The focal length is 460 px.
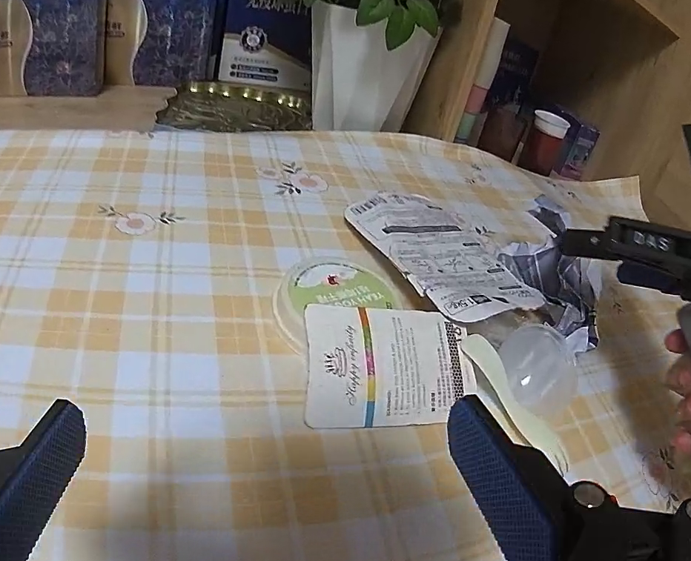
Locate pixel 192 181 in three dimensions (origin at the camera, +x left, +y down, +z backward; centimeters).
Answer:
(13.4, -8.8, -38.1)

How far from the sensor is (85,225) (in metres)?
0.297

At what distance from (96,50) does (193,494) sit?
0.615 metres

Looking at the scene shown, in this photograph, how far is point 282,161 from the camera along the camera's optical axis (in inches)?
17.87

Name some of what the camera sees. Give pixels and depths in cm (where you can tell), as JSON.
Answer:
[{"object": "flat printed pouch", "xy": [443, 252], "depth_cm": 35.1}, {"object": "crumpled paper", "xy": [574, 288], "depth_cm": 32.3}, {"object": "green-rimmed lid", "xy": [328, 288], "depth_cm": 29.0}, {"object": "clear plastic cup", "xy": [537, 367]}]

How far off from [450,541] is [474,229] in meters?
0.324

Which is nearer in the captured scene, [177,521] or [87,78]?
[177,521]

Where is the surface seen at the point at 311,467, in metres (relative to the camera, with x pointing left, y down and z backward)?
(0.014, 0.092, -0.212)

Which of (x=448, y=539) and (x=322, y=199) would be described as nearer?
(x=448, y=539)

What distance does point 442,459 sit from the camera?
237 millimetres

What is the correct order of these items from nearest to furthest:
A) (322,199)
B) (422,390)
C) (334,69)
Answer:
(422,390) < (322,199) < (334,69)

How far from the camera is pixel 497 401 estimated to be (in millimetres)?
279

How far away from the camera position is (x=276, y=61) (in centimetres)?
71.0

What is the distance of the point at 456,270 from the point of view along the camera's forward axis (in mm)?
334

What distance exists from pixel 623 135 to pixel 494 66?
350 millimetres

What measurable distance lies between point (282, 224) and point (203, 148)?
14.5 centimetres

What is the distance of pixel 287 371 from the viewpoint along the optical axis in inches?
10.02

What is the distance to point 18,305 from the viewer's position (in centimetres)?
22.4
